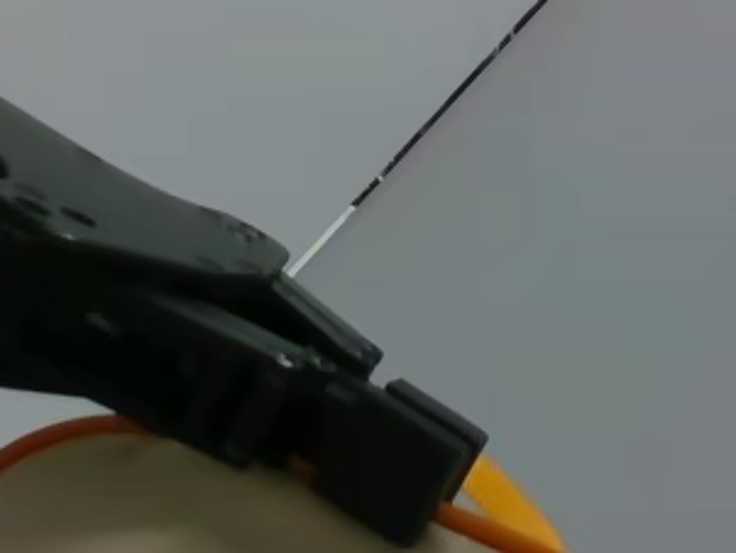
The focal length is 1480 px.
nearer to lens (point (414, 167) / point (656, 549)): point (656, 549)
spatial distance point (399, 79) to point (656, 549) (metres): 0.339
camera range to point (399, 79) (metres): 0.845
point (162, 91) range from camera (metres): 0.779
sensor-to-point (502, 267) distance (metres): 0.751
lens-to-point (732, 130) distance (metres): 0.721
